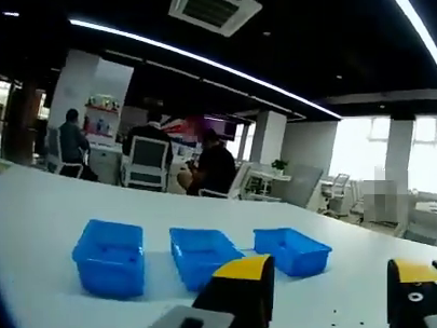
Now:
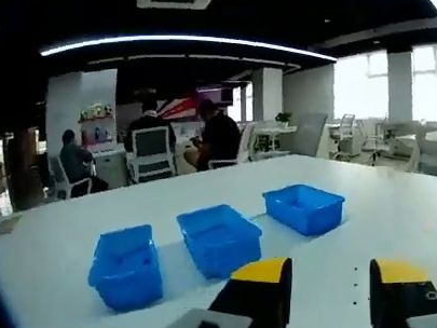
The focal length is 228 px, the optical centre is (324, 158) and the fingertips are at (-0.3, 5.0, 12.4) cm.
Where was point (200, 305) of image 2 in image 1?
[184, 303]
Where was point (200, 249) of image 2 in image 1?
[187, 265]
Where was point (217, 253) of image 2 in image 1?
[204, 273]
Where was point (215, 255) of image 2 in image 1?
[201, 274]
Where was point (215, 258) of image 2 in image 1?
[201, 277]
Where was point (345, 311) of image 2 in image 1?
out of view
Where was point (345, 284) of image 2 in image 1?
[326, 323]
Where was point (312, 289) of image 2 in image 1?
[292, 322]
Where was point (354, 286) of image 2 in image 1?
[332, 326]
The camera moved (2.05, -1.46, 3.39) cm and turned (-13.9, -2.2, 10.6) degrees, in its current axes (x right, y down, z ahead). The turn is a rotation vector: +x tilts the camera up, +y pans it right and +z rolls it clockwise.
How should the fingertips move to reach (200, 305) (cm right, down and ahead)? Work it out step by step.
In image 1: (184, 303)
Lens distortion: too large to triangulate
Estimated depth ≈ 22.5 cm
Right of the camera ≈ -16.8 cm
Down from the camera ≈ 19.9 cm
Offset = (right, down, depth) − fingertips = (-16.8, 19.9, 22.5) − (-0.3, 5.0, 12.4) = (-16.5, 14.9, 10.1) cm
Is that point where the fingertips would close? no
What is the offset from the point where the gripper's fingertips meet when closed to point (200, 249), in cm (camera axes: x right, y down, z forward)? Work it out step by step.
In image 1: (187, 265)
Lens distortion: too large to triangulate
Estimated depth ≈ 27.6 cm
Right of the camera ≈ -18.1 cm
Down from the camera ≈ 13.3 cm
Offset = (right, down, depth) − fingertips = (-18.1, 13.3, 27.6) − (-0.3, 5.0, 12.4) = (-17.8, 8.3, 15.2) cm
Is that point where the fingertips would close? no
